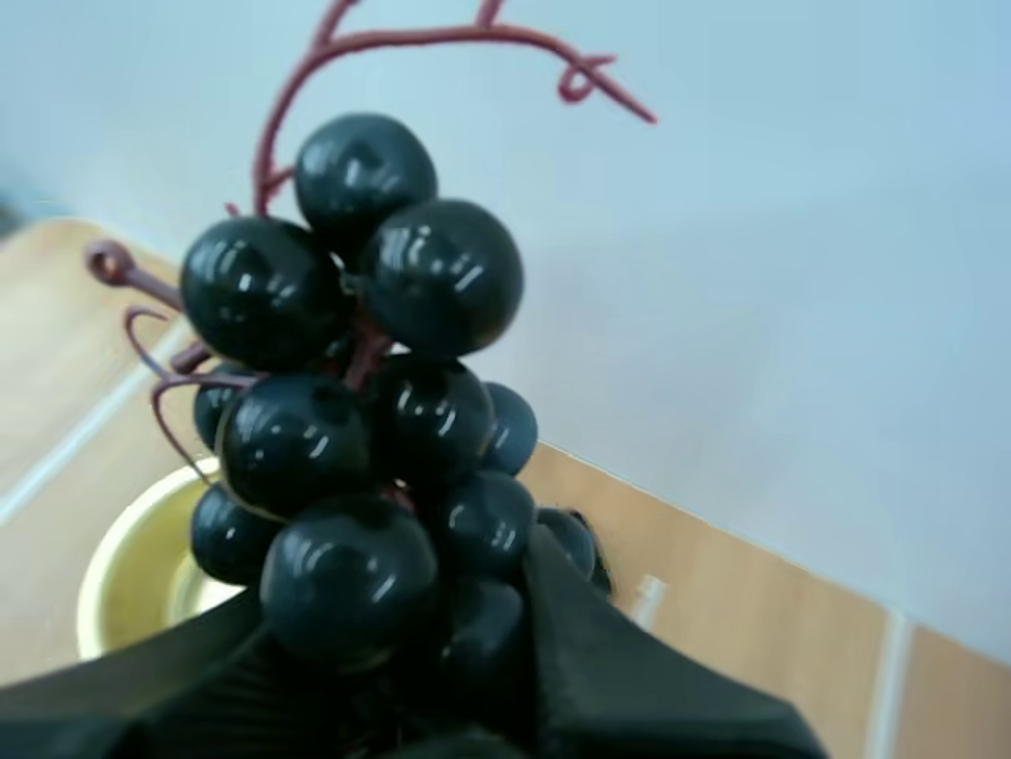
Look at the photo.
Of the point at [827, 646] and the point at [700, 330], the point at [827, 646] is lower.
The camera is 44.5 cm above the work surface.
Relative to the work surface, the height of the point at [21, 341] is 0.0 cm.
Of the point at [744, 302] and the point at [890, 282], the point at [890, 282] is higher.
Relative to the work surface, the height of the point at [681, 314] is 20.7 cm.
